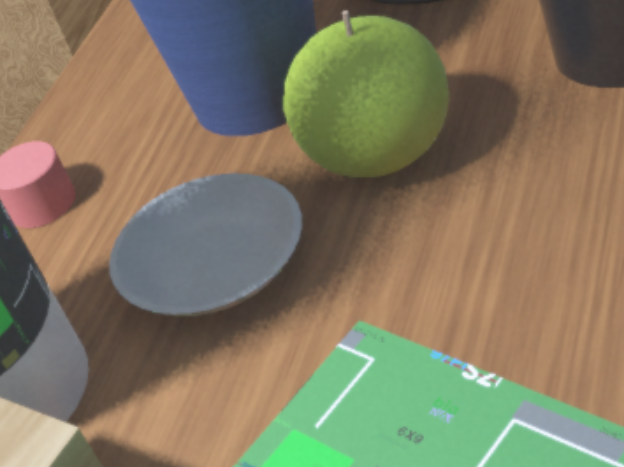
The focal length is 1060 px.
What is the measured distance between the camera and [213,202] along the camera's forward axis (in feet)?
1.498

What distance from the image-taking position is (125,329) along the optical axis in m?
0.425

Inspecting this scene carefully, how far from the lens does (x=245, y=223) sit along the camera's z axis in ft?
1.473

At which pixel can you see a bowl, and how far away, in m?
(206,244), 0.445 m

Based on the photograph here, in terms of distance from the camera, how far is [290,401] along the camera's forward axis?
0.362 metres

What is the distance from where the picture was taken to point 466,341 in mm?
381

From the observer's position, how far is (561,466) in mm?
322

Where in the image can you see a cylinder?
(32,185)

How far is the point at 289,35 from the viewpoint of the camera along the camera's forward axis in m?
0.472

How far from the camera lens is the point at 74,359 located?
39.9 centimetres
